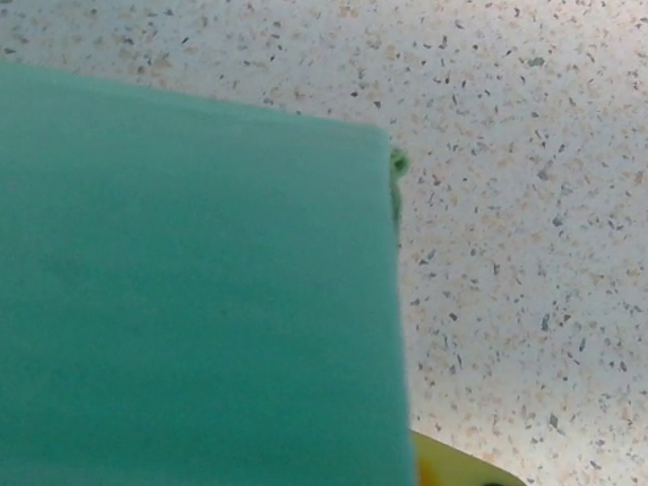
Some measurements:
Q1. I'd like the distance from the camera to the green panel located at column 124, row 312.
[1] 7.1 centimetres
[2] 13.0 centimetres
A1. 1

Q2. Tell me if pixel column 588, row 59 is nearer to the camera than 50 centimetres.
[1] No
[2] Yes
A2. 2

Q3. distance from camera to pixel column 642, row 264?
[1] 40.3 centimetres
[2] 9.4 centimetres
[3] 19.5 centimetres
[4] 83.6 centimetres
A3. 3

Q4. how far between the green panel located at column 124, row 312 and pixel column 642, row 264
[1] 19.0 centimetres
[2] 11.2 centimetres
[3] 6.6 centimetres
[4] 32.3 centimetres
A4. 1

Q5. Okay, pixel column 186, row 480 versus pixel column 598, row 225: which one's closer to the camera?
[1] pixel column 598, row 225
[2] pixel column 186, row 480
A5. 2

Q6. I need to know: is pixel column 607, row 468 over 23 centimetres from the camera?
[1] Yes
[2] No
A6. 2

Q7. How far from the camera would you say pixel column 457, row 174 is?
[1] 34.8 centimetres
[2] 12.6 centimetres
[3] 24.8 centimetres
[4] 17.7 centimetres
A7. 4

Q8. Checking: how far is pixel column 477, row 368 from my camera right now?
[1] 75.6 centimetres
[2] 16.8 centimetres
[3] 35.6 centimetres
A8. 2

